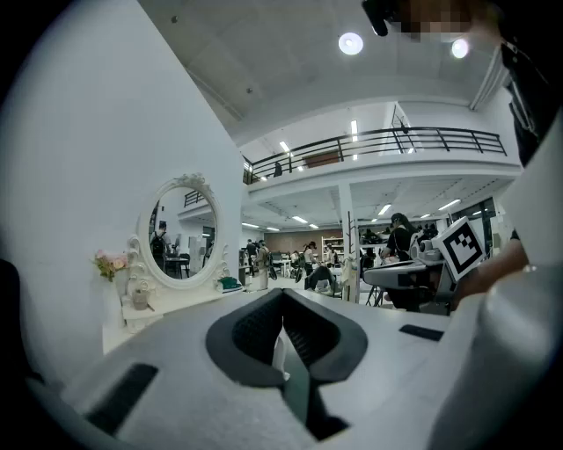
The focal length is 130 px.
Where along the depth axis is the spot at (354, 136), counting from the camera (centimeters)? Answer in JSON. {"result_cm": 267.1}
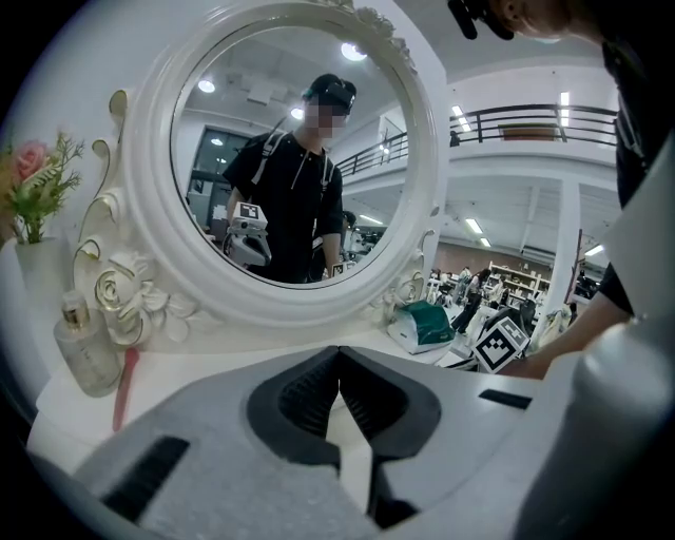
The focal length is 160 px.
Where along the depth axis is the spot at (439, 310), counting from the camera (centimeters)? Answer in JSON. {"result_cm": 31.0}
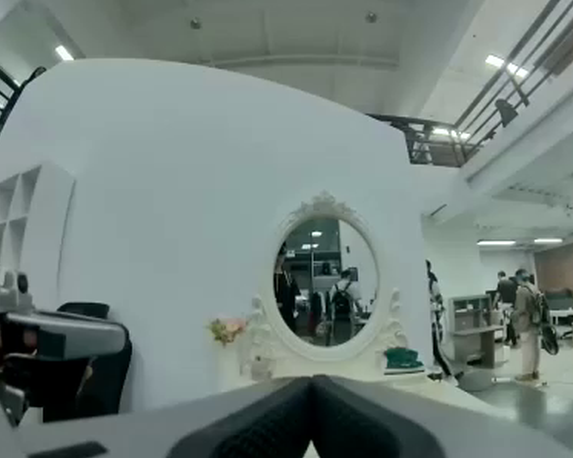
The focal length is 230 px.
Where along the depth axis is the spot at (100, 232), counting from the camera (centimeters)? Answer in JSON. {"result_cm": 101.4}
